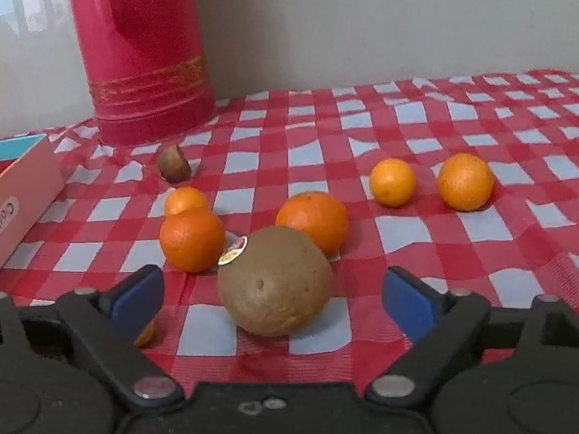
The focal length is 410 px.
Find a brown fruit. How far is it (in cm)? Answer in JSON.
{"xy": [275, 286], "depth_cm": 17.1}
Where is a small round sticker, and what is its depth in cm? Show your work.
Pixel: (236, 249)
Endpoints: (220, 265), (246, 238)
Size in pixels = √((246 - 220)² + (265 - 238)²) = 37 px
Real size ≈ 1.8 cm
Distance from the camera = focal length × real size / size in pixels = 410 × 1.8 / 37 = 19.9 cm
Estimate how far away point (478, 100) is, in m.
0.430
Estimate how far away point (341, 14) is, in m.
0.509
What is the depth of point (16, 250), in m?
0.276
